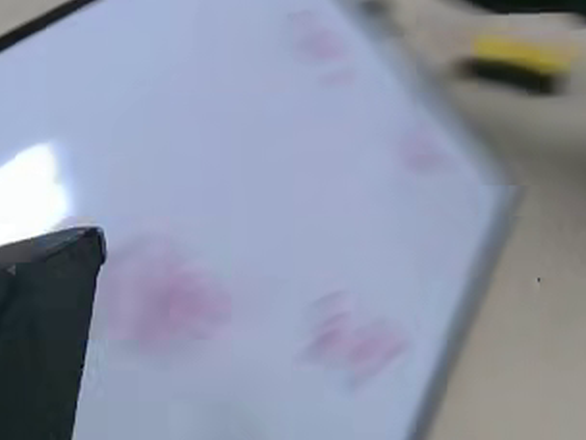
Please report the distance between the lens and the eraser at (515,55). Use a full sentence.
Measured from the camera, the eraser at (515,55) is 49.5 centimeters away.

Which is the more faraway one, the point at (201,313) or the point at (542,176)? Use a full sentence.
Seen from the camera, of the point at (201,313) and the point at (542,176) the further one is the point at (542,176).

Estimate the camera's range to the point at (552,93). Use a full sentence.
The camera is separated from the point at (552,93) by 45.9 centimeters.

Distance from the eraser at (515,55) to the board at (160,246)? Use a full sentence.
The real-world distance between the board at (160,246) and the eraser at (515,55) is approximately 36.1 centimeters.

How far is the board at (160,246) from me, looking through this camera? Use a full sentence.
The distance between the lens and the board at (160,246) is 20.6 centimeters.

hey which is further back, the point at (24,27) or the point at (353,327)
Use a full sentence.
Between the point at (353,327) and the point at (24,27), the one that lies farther from the camera is the point at (353,327).

